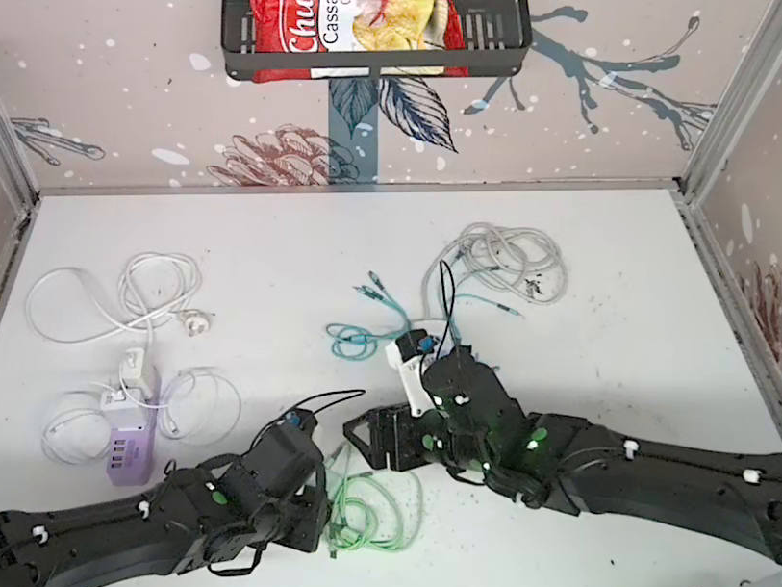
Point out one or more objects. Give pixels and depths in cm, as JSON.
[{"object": "grey power strip cord", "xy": [525, 263], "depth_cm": 113.2}, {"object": "purple socket white cord", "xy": [159, 290], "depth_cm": 110.3}]
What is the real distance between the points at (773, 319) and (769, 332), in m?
0.022
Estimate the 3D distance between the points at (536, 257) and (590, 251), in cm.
9.2
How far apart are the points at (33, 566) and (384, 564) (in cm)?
49.1
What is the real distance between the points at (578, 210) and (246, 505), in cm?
85.2
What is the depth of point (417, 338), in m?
0.783
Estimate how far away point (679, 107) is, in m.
1.180
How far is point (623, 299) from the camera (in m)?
1.107
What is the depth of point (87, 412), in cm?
96.3
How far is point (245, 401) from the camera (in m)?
0.970
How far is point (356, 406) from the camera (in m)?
0.785
